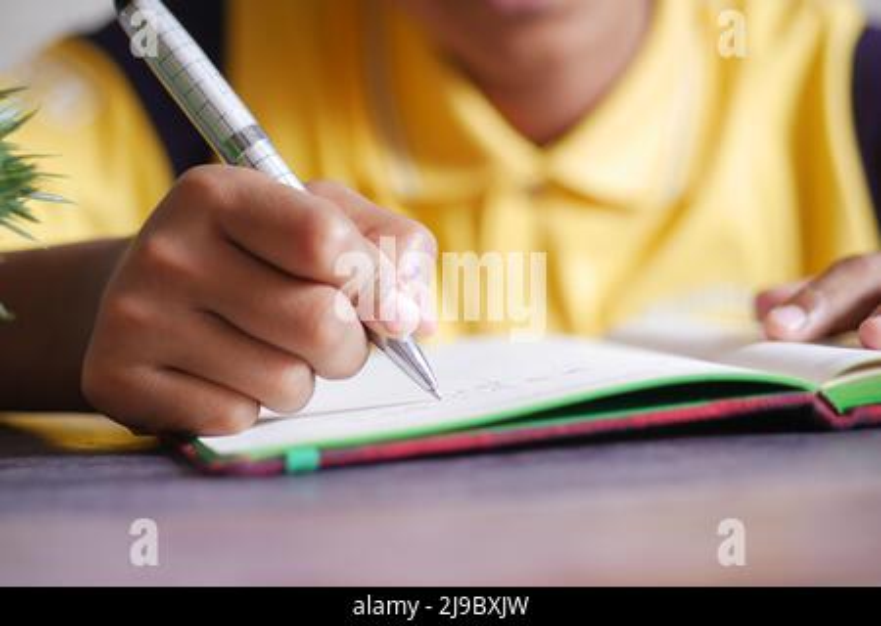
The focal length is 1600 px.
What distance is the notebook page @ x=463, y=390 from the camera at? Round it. Maybe 37 cm.
